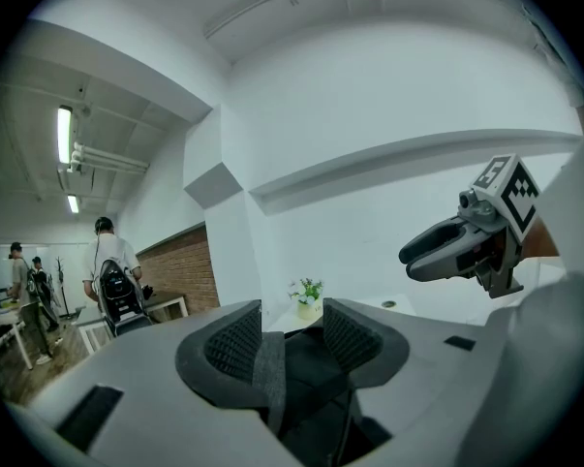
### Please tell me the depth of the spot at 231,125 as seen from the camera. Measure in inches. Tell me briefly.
The depth of the spot at 231,125 is 33.6in.

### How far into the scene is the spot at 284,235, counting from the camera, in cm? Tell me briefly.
Relative to the camera, the spot at 284,235 sits at a depth of 99.6cm.

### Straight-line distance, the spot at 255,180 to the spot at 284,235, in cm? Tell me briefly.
A string stretched from the spot at 255,180 to the spot at 284,235 would measure 41.1cm.

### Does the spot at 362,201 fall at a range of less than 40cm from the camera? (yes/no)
no

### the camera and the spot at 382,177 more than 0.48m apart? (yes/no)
yes

